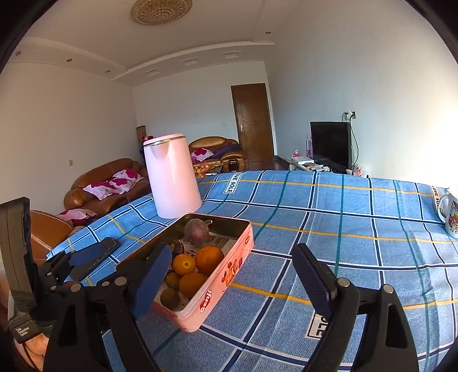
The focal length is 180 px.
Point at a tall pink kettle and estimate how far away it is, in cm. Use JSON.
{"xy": [171, 174], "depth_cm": 42.1}
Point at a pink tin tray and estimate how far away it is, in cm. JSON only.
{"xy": [229, 274], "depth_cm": 22.4}
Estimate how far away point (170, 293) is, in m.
0.200
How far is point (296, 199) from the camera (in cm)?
40.6
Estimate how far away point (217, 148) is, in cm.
369.4
